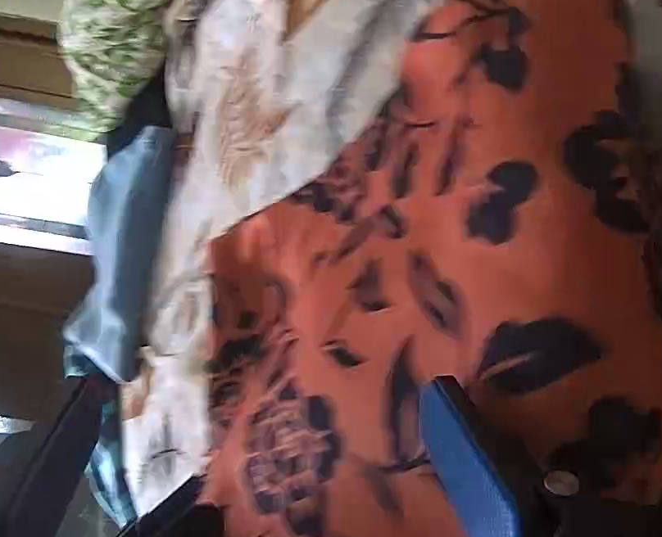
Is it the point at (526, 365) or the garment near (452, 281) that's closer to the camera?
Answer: point at (526, 365)
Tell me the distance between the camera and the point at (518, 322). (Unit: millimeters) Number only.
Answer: 115
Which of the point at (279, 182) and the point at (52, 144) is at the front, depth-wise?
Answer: point at (279, 182)
